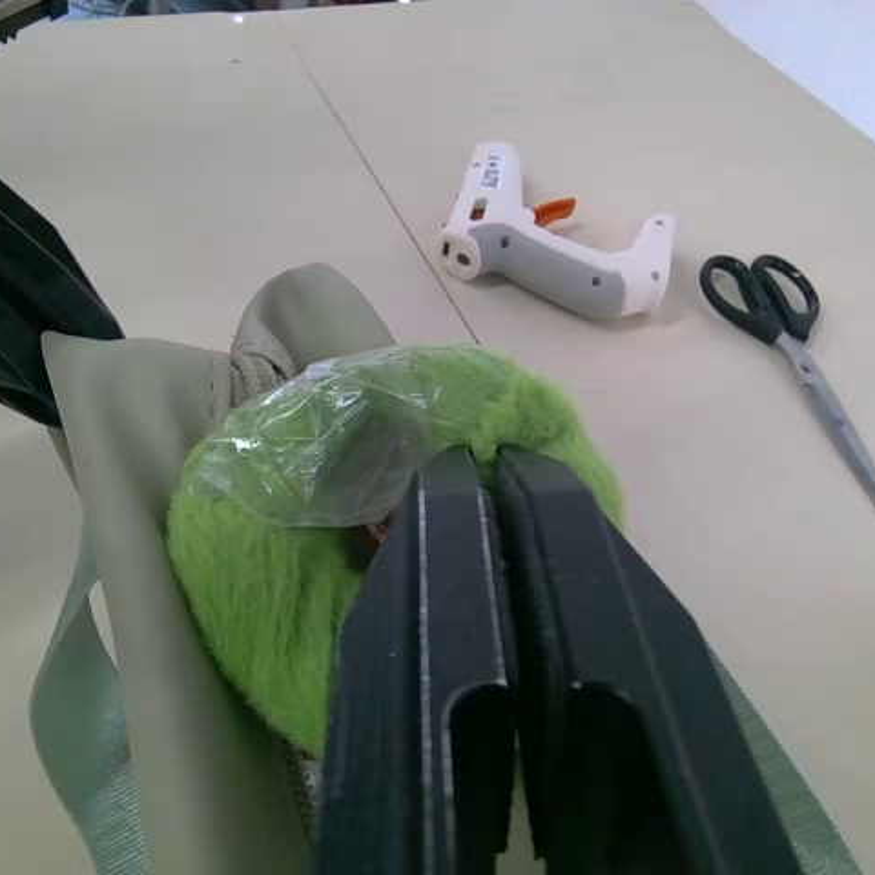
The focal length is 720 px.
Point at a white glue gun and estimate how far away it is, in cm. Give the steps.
Location: (493, 236)
Opposite edges: (456, 201), (666, 284)
Apparent size = √((666 − 456)² + (284 − 201)²) = 226 px
True size ≈ 12.6 cm
Depth = focal length × true size ÷ apparent size = 720 × 12.6 ÷ 226 = 40.1 cm
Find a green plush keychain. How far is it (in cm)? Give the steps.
Location: (305, 465)
Opposite edges: (205, 638), (542, 379)
Apparent size = √((542 − 205)² + (638 − 379)²) = 425 px
True size ≈ 6.1 cm
Depth = focal length × true size ÷ apparent size = 720 × 6.1 ÷ 425 = 10.3 cm
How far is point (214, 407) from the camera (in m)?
0.134
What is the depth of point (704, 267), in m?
0.411
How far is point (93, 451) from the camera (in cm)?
11.7
